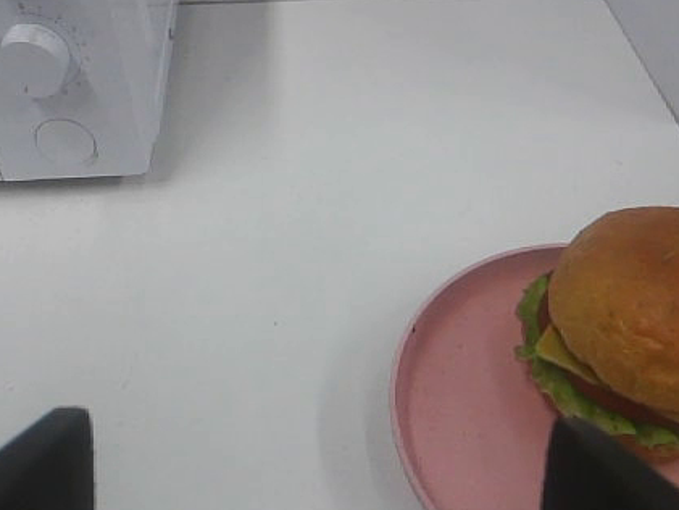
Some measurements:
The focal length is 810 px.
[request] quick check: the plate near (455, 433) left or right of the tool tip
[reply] Right.
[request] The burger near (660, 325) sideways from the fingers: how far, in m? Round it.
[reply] 0.14 m right.
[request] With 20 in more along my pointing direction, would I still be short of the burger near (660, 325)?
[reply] No.
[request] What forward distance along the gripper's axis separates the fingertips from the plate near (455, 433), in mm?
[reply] Approximately 238 mm.
